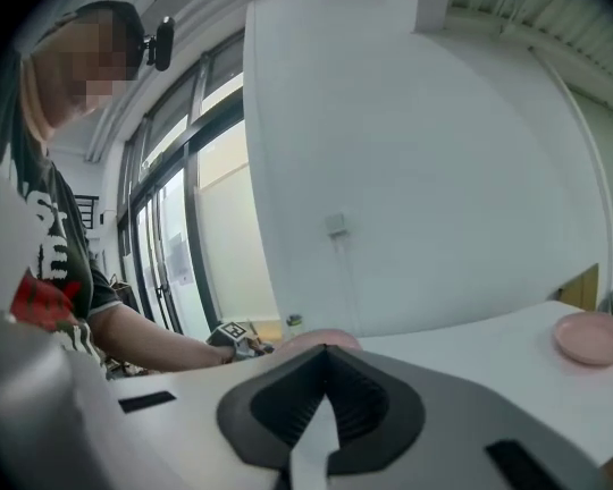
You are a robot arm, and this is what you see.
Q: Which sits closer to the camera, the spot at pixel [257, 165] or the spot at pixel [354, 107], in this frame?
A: The spot at pixel [354, 107]
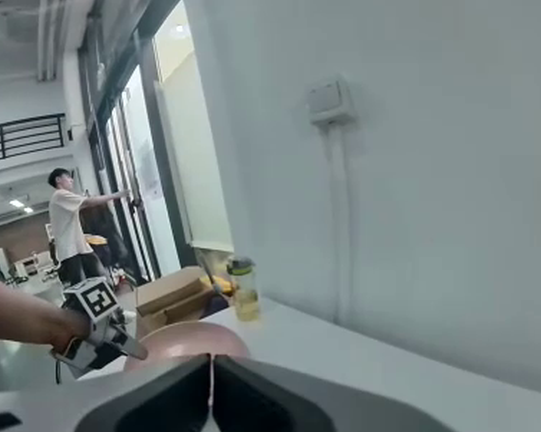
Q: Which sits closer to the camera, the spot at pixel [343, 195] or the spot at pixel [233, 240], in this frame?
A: The spot at pixel [343, 195]
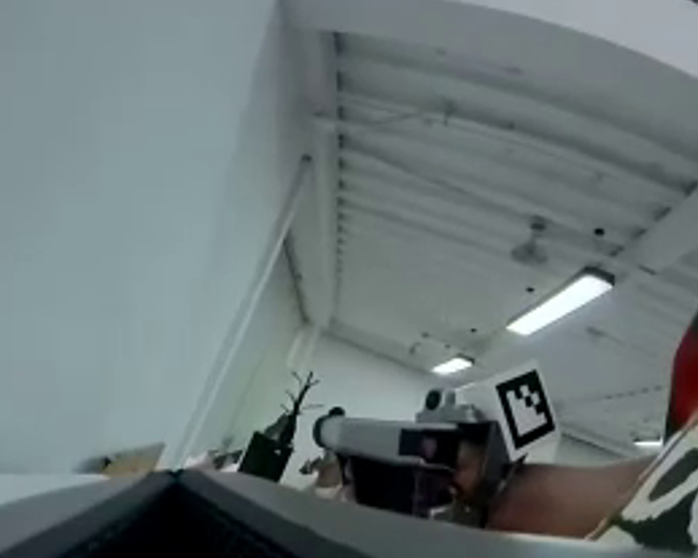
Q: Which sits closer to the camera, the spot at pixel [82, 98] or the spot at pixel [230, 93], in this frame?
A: The spot at pixel [82, 98]
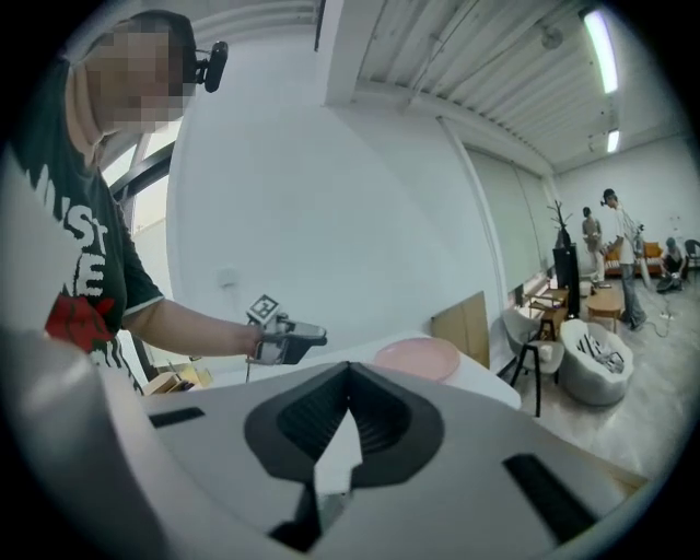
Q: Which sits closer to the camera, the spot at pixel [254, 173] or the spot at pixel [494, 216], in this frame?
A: The spot at pixel [254, 173]
